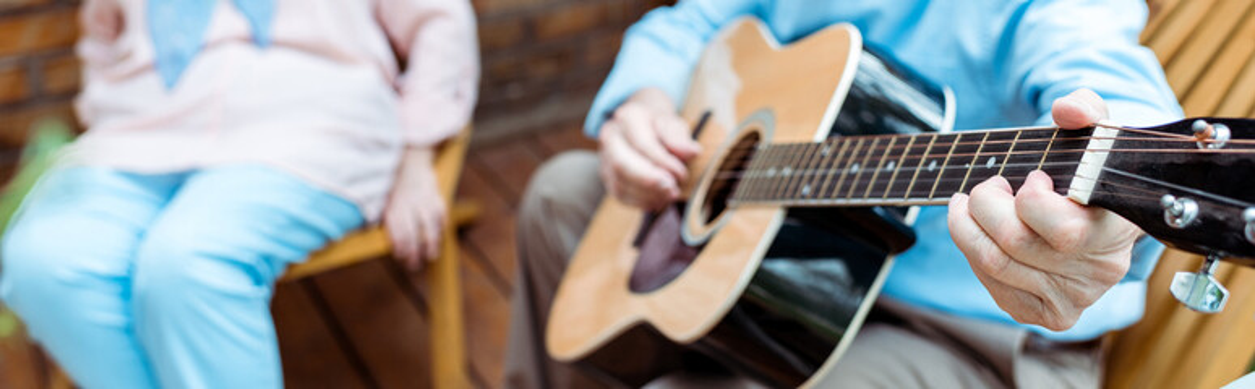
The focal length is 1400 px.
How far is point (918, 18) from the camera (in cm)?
122.2
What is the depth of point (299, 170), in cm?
149.5
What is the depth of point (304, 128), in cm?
153.1
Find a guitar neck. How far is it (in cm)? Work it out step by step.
Location: (902, 166)
Edge pixels: (717, 179), (1083, 149)
Span in pixels = sqrt((1083 - 717)^2 + (179 - 149)^2) = 367 px
True span: about 27.0 cm
Depth = focal length * true span / span in pixels = 1400 * 27.0 / 367 = 103.0 cm
